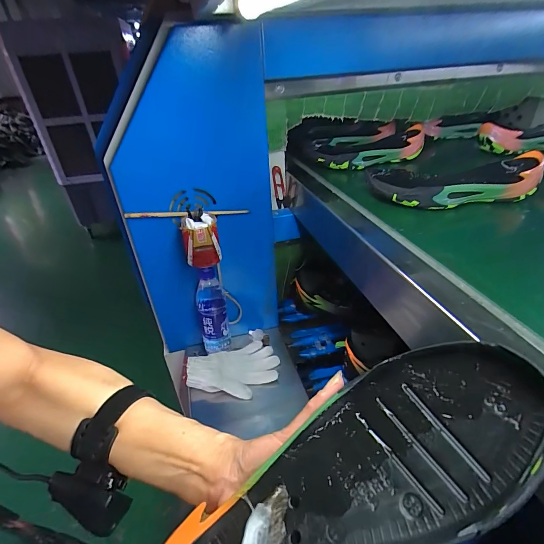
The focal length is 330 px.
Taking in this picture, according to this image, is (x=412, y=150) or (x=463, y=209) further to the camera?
(x=412, y=150)

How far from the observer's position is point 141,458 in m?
0.275

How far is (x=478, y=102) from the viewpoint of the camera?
72.1 centimetres

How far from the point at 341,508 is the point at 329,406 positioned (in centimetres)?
5.9

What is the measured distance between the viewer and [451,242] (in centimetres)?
51.4

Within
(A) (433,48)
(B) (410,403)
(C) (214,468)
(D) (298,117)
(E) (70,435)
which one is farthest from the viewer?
(A) (433,48)

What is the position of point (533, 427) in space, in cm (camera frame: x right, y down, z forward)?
(13.8, 8.2, 17.6)

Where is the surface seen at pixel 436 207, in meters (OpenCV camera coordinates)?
(0.241, -0.094, 0.491)

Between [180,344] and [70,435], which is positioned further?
[180,344]

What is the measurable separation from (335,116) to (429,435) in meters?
0.607

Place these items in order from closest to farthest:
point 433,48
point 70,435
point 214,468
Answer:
point 214,468, point 70,435, point 433,48

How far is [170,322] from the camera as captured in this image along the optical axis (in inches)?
30.69

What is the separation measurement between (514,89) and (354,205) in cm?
51.2

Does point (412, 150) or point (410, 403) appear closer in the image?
point (410, 403)

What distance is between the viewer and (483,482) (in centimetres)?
18.0

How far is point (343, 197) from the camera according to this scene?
22.07 inches

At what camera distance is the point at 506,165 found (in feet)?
1.764

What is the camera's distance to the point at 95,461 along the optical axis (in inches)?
11.33

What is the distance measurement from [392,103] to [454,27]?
348 mm

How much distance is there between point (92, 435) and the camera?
0.282 meters

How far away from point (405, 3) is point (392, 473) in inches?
22.07

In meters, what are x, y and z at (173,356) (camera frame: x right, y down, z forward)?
(-0.239, 0.205, 0.808)

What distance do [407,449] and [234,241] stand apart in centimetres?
59.7
